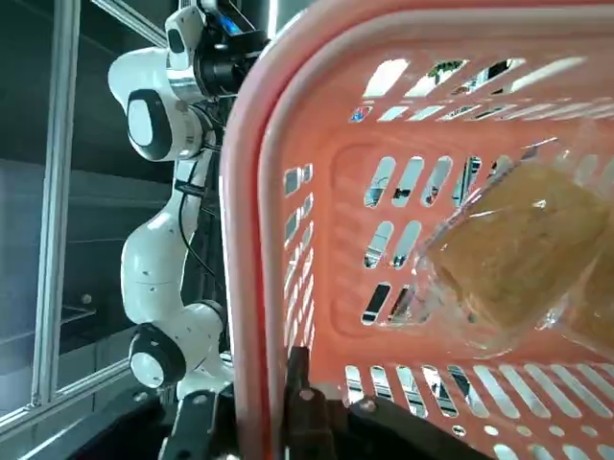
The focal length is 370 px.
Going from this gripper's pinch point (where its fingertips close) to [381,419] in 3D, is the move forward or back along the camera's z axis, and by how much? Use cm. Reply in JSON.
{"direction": "back", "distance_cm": 5.9}

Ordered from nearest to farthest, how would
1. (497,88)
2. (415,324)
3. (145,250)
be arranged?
(497,88), (415,324), (145,250)

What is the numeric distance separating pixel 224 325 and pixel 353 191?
59.1 cm

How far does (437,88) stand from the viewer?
0.506ft

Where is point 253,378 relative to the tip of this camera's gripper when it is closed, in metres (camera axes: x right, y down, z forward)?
(-0.006, -0.014, -0.054)

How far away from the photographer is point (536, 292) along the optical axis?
0.253 m

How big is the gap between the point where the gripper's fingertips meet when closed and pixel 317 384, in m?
0.073

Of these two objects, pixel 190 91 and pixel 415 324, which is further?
pixel 190 91

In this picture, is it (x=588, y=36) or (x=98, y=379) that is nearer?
(x=588, y=36)

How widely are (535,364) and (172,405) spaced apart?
228 mm

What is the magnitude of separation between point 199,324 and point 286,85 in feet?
2.224

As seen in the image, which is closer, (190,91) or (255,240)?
(255,240)

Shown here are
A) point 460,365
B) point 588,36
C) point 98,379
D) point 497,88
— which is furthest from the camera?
point 98,379

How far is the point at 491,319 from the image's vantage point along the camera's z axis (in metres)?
0.255

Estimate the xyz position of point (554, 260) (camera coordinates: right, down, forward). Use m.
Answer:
(0.162, 0.019, 0.242)

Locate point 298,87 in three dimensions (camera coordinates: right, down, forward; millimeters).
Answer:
(-2, -34, 88)

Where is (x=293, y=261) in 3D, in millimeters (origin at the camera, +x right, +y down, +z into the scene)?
(-7, 14, 172)

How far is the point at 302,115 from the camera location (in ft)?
0.298

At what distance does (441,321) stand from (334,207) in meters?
0.111

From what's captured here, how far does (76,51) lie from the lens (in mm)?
968

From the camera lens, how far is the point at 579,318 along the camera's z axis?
25.5cm

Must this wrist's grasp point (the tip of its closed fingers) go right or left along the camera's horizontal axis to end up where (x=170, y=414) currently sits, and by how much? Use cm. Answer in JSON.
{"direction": "left", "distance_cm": 2.9}

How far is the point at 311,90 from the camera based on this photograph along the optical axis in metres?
0.089

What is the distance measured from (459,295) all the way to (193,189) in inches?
21.89

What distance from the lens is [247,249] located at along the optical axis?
9.2cm

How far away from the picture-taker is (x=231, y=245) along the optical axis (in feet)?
0.301

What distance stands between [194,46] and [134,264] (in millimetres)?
376
